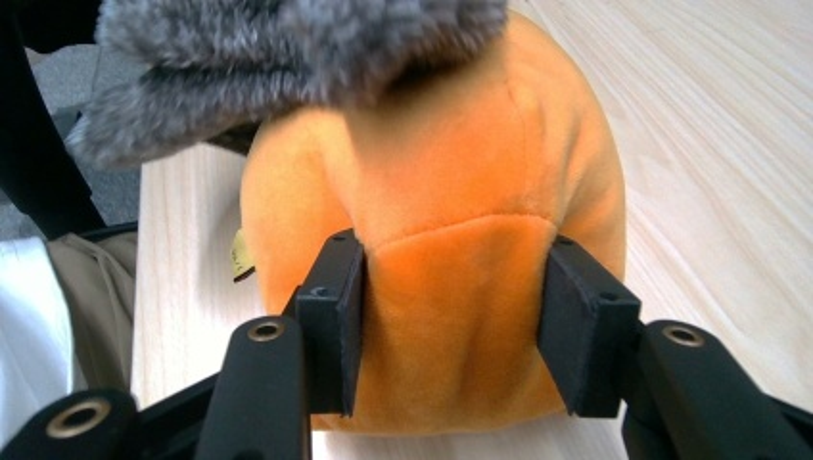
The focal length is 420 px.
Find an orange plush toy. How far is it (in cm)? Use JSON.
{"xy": [464, 167], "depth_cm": 8.0}
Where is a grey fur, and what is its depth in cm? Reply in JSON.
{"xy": [250, 60], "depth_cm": 10.3}
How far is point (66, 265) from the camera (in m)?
0.255
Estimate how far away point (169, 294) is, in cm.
17.5
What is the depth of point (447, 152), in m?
0.081
